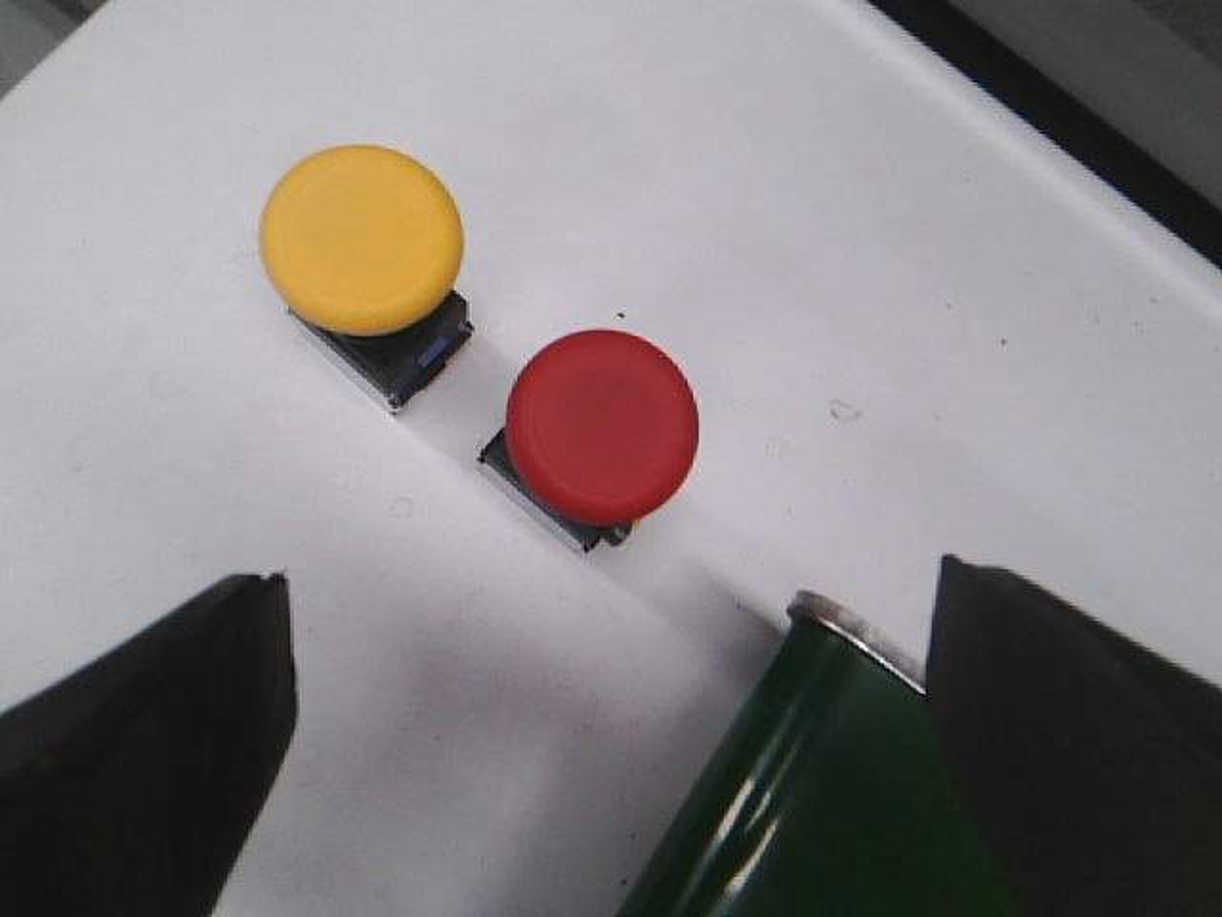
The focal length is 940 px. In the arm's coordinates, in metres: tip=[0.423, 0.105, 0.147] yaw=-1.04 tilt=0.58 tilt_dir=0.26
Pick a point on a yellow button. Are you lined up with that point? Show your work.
Yellow button: at (363, 228)
Going straight down, the gripper lands at: (508, 643)
Error right in the image ≈ -0.039 m
Error up in the image ≈ 0.081 m
Image right, in the arm's axes = (cos(yaw), sin(yaw)) = (cos(-1.04), sin(-1.04)) = (0.506, -0.862)
Image up, in the arm's axes = (-sin(yaw), cos(yaw)) = (0.862, 0.506)
Move = error right × image right + error up × image up = -0.039 × (0.506, -0.862) + 0.081 × (0.862, 0.506) = (0.050, 0.075) m
Goal = tip + move = (0.423, 0.105) + (0.050, 0.075) = (0.473, 0.180) m
Length of the move = √(0.050² + 0.075²) = 0.090 m
Lined up (within 0.02 m)? 0.090 ≥ 0.02, so no
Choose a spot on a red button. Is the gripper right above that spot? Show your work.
Red button: at (600, 425)
Going straight down, the gripper lands at: (508, 643)
Error right in the image ≈ 0.010 m
Error up in the image ≈ 0.044 m
Image right, in the arm's axes = (cos(yaw), sin(yaw)) = (cos(-1.04), sin(-1.04)) = (0.506, -0.862)
Image up, in the arm's axes = (-sin(yaw), cos(yaw)) = (0.862, 0.506)
Move = error right × image right + error up × image up = 0.010 × (0.506, -0.862) + 0.044 × (0.862, 0.506) = (0.043, 0.014) m
Goal = tip + move = (0.423, 0.105) + (0.043, 0.014) = (0.466, 0.119) m
Length of the move = √(0.043² + 0.014²) = 0.045 m
Lined up (within 0.02 m)? 0.045 ≥ 0.02, so no
